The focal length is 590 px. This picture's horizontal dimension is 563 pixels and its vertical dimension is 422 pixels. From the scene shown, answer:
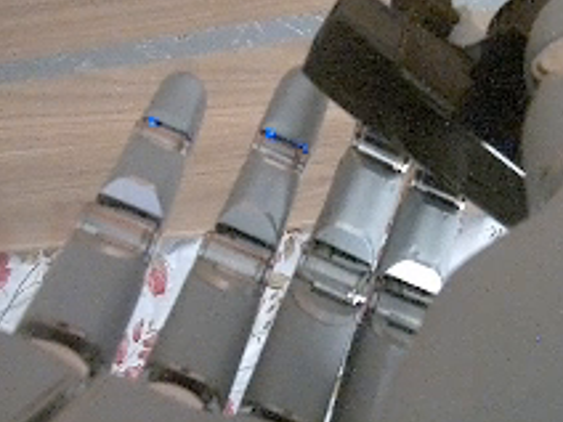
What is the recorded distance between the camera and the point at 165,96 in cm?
15.4

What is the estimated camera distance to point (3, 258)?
664 mm

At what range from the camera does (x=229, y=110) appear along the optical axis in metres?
0.423

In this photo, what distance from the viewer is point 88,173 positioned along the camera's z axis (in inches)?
19.78

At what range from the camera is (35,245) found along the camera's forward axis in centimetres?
63.8

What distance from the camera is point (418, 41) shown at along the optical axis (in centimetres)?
12.3

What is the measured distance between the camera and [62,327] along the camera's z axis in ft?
0.338

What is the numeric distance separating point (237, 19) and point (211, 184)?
0.608 ft

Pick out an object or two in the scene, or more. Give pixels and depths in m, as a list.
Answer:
- pump (423, 49): 0.122 m

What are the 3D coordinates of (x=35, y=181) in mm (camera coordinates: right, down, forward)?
(-203, -19, 516)

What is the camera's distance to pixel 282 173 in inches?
5.52

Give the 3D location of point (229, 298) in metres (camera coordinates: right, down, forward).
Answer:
(-0.010, 0.017, 0.121)

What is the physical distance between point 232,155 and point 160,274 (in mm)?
202
